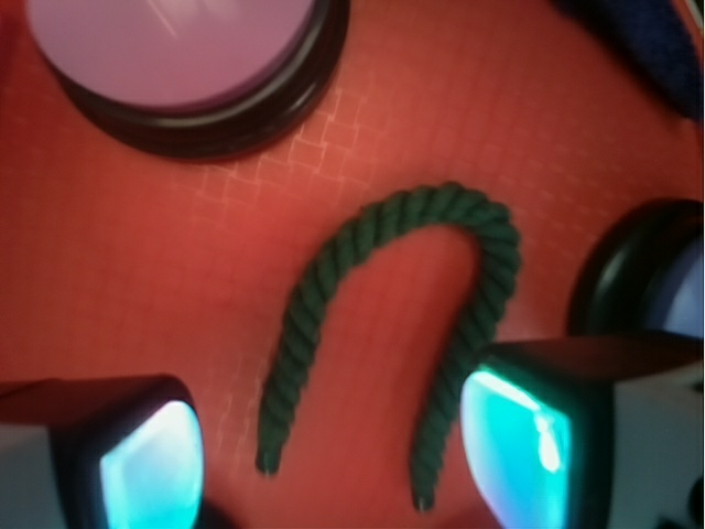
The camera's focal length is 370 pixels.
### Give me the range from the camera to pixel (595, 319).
12.0 centimetres

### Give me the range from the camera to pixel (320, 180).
11.3 centimetres

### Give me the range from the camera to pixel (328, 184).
11.4 centimetres

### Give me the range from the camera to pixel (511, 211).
12.1 centimetres

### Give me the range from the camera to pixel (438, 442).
12.7 centimetres

